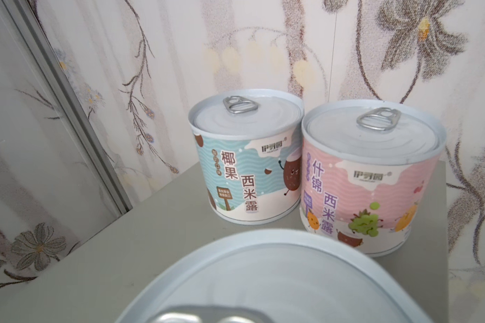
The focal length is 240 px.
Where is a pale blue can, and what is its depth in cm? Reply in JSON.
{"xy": [244, 157], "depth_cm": 13.4}
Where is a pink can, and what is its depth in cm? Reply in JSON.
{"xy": [369, 175], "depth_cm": 11.0}
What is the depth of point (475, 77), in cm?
26.2
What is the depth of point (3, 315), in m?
0.123
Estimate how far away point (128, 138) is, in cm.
57.4
